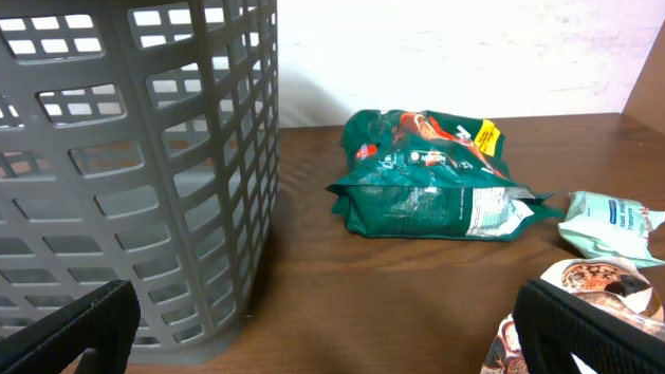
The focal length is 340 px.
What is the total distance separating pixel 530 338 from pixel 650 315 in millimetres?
216

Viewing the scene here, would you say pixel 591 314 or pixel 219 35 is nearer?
pixel 591 314

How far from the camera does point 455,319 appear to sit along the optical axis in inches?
11.22

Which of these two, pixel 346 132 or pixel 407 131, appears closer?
pixel 407 131

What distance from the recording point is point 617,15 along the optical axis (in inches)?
21.29

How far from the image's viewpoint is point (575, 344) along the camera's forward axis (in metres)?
0.072

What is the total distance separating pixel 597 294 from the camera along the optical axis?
234 mm

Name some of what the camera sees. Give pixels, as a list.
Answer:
- basket (131,155)

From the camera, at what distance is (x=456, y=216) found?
33.9 centimetres

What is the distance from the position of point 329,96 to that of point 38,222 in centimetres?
49.8

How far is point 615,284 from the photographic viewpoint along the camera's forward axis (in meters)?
0.230

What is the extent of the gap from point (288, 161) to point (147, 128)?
392 mm

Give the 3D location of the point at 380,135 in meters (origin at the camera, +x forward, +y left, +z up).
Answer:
(0.421, -0.058, 0.063)

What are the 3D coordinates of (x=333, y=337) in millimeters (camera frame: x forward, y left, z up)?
(275, -1, -121)

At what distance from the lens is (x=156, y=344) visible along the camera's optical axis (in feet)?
0.754

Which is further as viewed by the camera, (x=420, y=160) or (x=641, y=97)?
(x=641, y=97)

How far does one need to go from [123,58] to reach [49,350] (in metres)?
0.095

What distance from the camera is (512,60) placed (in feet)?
1.885
